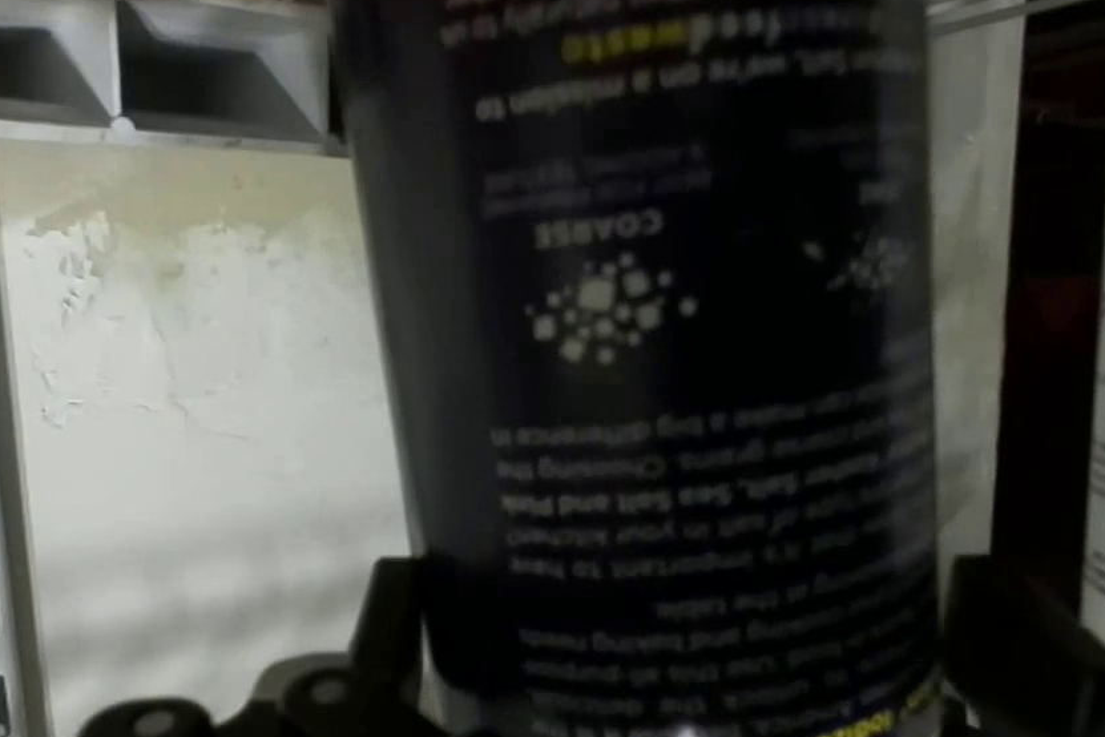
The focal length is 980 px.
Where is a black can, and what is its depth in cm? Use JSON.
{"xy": [641, 144], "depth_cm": 10.7}
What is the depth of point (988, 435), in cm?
62.3
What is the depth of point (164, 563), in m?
0.33
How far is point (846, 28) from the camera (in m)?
0.11
